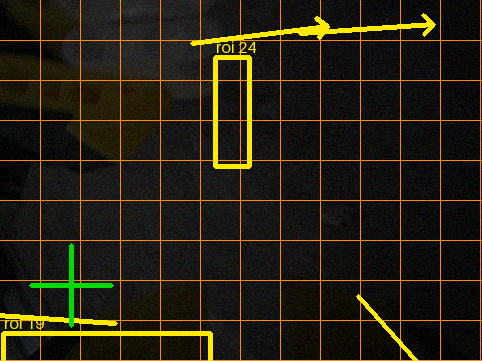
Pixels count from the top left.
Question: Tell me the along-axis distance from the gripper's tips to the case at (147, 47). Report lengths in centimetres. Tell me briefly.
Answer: The case at (147, 47): 4.0cm.

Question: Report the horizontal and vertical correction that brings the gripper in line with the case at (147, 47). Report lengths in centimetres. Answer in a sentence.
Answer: Go 3.3cm to the left and 7.0cm up.

